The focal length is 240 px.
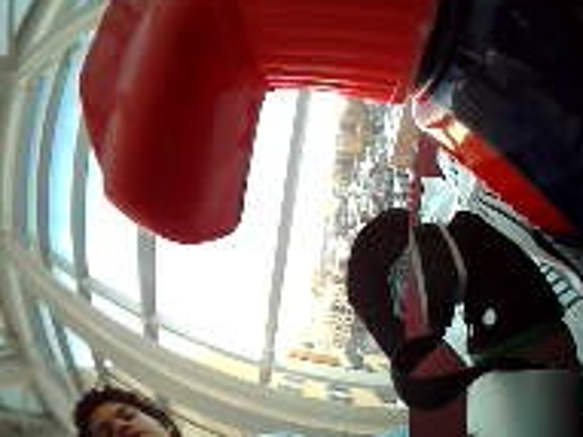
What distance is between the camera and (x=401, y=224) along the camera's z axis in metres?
0.85

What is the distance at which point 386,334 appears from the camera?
0.67 meters

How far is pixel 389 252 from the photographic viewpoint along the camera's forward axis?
81.6 cm

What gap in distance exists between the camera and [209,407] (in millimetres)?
1158

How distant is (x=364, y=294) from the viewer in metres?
0.78

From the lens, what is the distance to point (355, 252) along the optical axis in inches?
33.72

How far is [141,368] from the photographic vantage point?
4.344 feet
